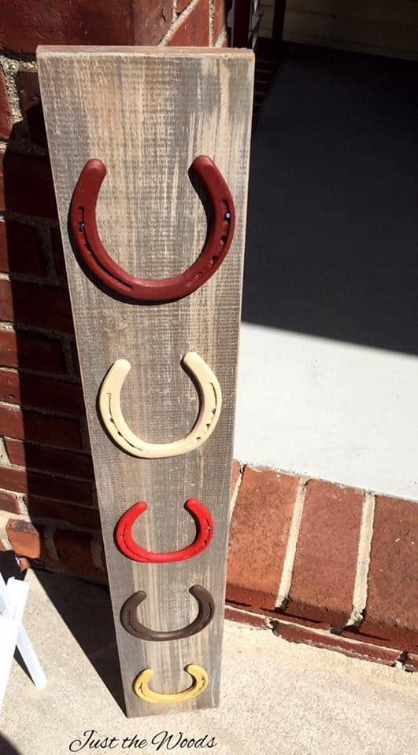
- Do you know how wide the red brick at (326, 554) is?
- Approximately 75mm
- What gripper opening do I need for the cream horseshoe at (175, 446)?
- Approximately 110mm
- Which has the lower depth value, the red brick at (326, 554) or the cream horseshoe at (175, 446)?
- The cream horseshoe
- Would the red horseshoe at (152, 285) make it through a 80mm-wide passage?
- Nope
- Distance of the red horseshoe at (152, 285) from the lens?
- Approximately 832mm
